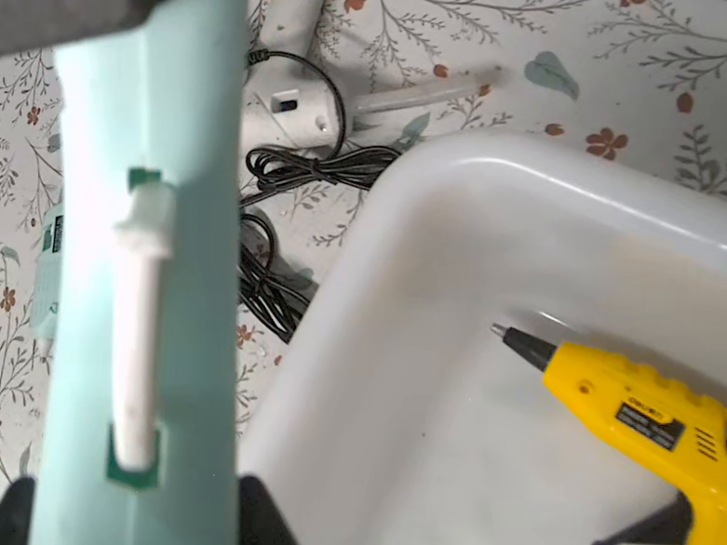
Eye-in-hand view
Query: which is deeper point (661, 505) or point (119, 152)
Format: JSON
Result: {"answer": "point (661, 505)"}
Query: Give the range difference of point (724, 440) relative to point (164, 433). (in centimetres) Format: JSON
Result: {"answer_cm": 23.9}
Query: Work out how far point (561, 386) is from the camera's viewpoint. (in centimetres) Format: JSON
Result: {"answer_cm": 32.8}
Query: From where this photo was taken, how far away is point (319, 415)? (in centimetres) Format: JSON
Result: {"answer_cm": 27.1}
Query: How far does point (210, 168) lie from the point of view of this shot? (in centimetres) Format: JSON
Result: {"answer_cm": 6.7}
